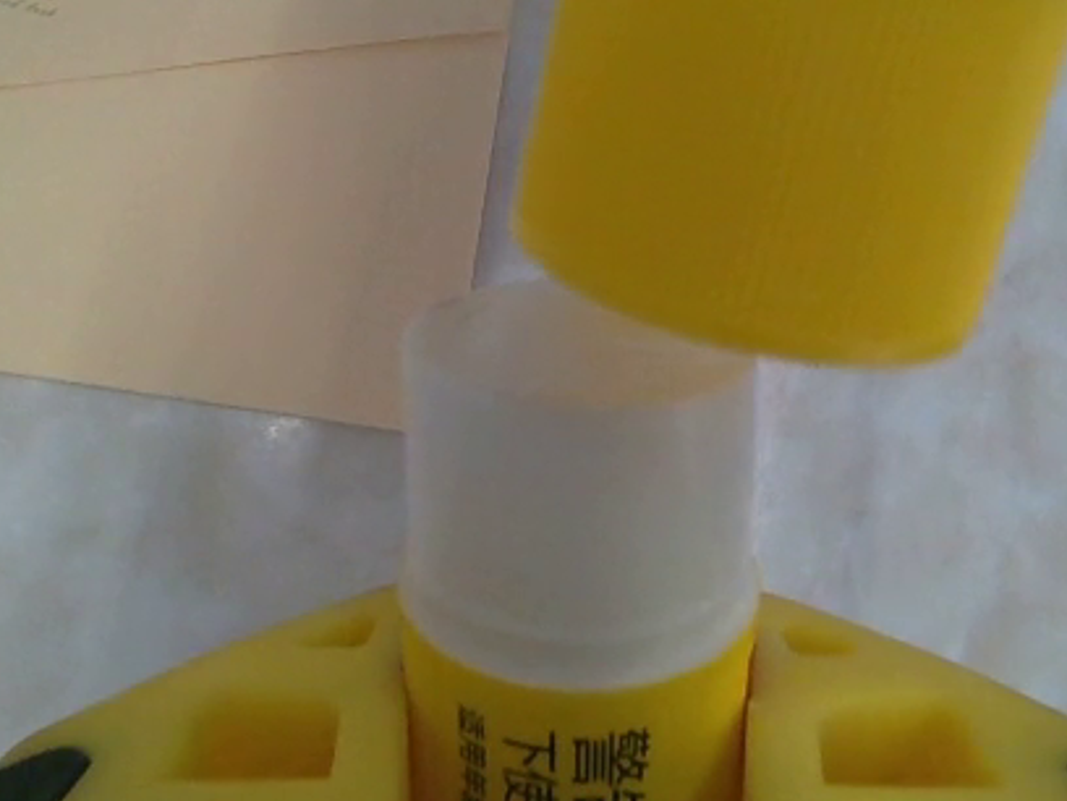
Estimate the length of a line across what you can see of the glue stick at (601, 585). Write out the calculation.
True span ≈ 2.4 cm
Edges: (398, 585), (757, 585)
Span in pixels = 757 - 398 = 359 px
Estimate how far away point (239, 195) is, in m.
0.215
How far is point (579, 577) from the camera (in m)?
0.061
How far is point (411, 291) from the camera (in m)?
0.221
